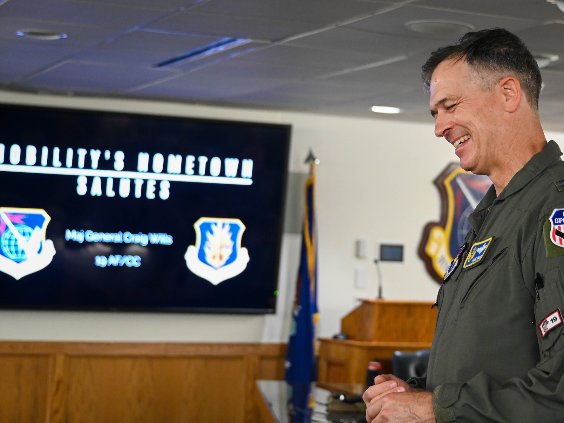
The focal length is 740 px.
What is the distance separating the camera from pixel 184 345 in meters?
5.65

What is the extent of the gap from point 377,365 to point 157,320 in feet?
7.14

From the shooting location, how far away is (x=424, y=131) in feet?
20.4

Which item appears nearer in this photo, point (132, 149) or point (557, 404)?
point (557, 404)

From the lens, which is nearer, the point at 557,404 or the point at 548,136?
the point at 557,404

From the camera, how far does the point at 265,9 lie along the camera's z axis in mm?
2958

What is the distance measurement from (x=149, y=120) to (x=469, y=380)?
4.47m

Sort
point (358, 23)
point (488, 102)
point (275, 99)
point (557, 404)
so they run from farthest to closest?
1. point (275, 99)
2. point (358, 23)
3. point (488, 102)
4. point (557, 404)

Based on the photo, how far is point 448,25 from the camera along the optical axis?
120 inches

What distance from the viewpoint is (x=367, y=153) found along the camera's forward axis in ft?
20.0

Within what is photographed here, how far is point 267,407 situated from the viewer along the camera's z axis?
11.8 feet

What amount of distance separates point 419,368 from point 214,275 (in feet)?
6.19

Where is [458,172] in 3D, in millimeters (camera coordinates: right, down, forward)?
(1495, -329, 6257)

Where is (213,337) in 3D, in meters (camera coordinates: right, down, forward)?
(-0.53, 0.98, 5.73)

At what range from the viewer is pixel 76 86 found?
16.6 ft

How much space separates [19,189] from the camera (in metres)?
5.16

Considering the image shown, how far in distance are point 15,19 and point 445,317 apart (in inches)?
104

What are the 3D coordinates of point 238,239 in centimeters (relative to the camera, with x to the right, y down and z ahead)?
(-33, 21, 558)

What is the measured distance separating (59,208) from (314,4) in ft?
9.89

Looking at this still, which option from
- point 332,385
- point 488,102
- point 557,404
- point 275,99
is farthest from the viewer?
point 275,99

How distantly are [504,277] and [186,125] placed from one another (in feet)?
14.6

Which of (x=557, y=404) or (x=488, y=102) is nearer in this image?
(x=557, y=404)

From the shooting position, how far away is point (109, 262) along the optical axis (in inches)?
210
